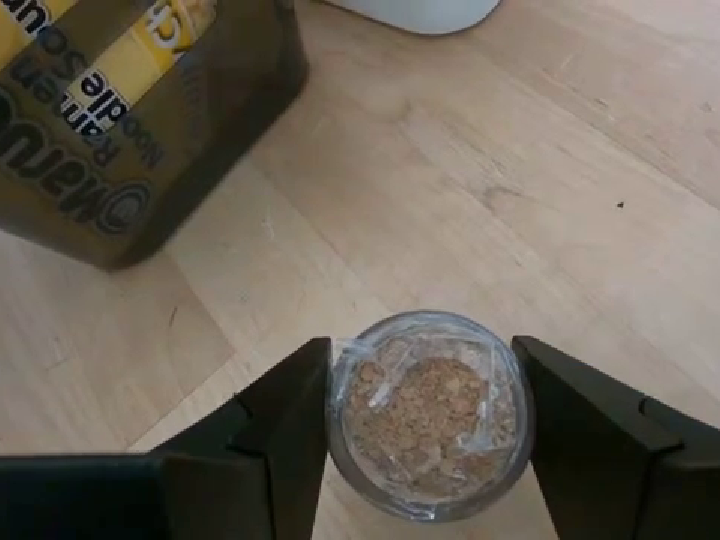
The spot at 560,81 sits 17.3 centimeters from the camera.
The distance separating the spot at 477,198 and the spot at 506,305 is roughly 3.9 centimeters.
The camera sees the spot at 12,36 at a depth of 10.9 centimeters.
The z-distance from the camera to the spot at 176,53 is 14.2 centimeters.
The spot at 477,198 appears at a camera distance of 16.3 centimeters.
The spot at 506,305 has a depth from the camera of 14.8 centimeters.
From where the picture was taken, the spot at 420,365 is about 8.7 centimeters away.
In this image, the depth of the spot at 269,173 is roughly 18.7 centimeters.
